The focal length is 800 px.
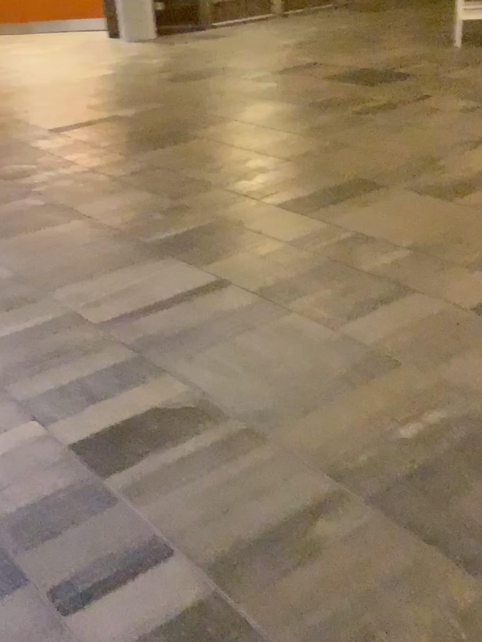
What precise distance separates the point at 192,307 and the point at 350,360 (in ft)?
2.44

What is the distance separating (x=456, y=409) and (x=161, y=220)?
7.05 ft

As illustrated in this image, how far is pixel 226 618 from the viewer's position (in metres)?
1.70

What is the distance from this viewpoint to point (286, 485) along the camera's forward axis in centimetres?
210

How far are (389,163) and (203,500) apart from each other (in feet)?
10.4

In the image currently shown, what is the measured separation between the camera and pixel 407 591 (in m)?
1.74

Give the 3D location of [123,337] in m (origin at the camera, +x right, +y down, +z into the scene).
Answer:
(-0.43, 0.06, 2.93)

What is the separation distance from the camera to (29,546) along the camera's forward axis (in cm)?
193

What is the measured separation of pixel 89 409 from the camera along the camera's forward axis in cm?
249

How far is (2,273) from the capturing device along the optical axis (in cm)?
358

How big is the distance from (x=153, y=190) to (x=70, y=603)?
3.10 metres

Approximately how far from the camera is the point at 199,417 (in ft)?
7.93

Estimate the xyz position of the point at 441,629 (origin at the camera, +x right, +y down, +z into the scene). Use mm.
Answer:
(417, 640, 1639)

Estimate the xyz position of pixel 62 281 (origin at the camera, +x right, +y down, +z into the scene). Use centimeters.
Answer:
(-76, -17, 345)

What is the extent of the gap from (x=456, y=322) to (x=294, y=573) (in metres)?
1.36

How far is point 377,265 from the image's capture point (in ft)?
11.0

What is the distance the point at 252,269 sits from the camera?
11.2 feet
